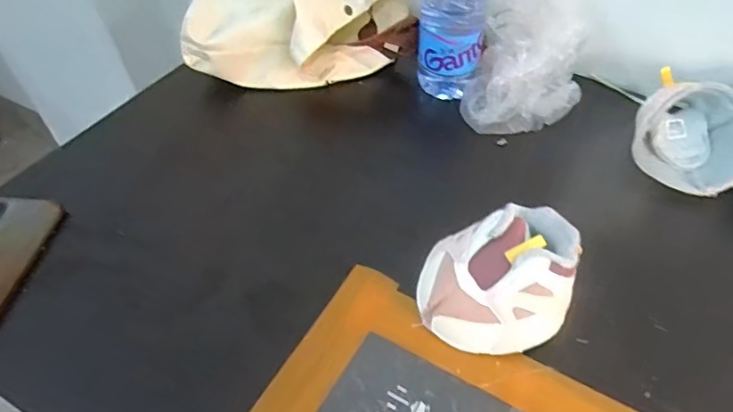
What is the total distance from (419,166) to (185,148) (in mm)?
294

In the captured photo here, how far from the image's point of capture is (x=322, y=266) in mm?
692

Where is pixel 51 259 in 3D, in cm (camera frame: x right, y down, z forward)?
(-26.8, 4.7, 48.2)

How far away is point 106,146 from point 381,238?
1.115 ft

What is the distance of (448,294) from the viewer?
1.327 feet

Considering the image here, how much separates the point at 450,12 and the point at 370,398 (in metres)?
0.390

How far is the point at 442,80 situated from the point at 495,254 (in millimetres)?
289

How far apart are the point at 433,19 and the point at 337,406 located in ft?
1.294

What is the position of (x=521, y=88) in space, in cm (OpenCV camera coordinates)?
(17.4, -13.0, 57.0)

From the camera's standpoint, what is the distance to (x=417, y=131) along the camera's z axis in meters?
0.700

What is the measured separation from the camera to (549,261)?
0.383 meters

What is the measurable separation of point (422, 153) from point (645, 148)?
28.8cm

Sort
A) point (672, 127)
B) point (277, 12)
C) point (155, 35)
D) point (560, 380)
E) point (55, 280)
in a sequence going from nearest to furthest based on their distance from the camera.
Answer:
1. point (560, 380)
2. point (55, 280)
3. point (672, 127)
4. point (277, 12)
5. point (155, 35)

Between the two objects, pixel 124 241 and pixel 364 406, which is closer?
pixel 364 406

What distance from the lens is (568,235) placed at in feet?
1.300

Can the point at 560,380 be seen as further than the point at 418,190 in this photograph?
No

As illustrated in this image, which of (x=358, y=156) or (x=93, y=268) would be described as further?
(x=358, y=156)

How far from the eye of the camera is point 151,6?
978 mm

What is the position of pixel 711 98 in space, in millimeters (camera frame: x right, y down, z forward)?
(371, -115, 531)

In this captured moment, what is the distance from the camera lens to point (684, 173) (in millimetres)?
508

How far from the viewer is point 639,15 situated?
1.051 m

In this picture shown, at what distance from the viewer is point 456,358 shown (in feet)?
1.299

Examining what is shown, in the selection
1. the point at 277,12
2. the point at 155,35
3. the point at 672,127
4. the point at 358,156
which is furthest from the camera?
the point at 155,35
